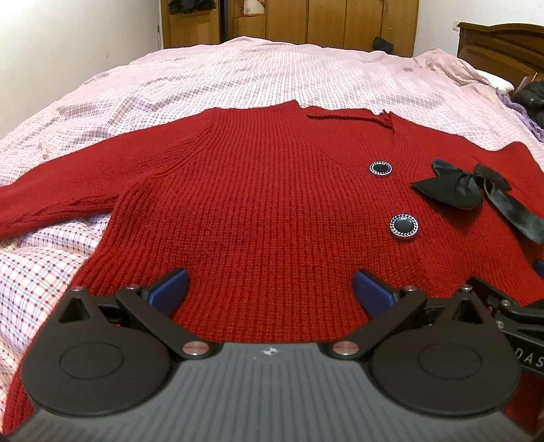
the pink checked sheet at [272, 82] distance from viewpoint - 43.1 cm.
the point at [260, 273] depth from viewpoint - 14.6 cm.
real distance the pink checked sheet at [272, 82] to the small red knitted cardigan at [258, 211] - 35.6 cm.
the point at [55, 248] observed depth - 13.8 cm.
